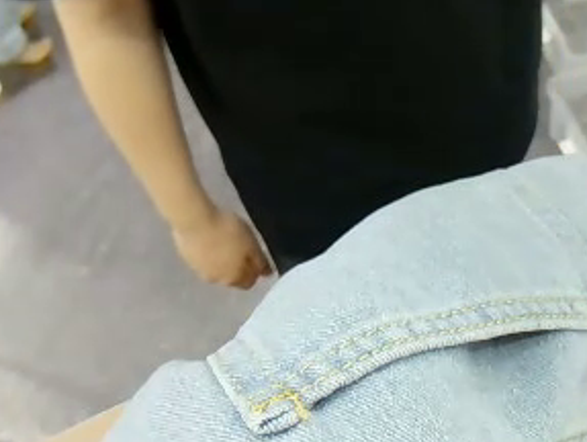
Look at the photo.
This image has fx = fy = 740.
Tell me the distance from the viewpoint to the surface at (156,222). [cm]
174.8 centimeters
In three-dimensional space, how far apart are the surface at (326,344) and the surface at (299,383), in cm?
0.8 centimeters
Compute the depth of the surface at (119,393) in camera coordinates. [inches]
61.3 inches
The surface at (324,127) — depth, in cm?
54.9 centimeters
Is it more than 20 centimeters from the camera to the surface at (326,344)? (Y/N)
N
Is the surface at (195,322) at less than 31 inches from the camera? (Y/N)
N
